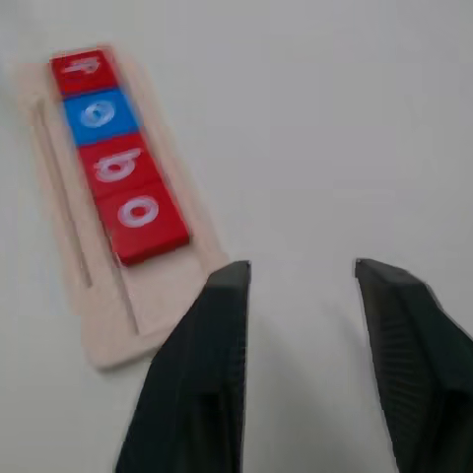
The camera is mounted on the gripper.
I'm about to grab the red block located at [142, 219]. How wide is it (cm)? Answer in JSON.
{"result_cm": 3.1}

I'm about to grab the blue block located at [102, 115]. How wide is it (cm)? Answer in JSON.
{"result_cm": 3.0}

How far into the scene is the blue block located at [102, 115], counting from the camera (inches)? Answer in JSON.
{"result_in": 7.6}

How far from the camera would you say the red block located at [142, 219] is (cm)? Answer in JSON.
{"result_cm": 17.2}

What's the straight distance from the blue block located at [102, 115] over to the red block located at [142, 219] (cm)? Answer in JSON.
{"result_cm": 6.3}

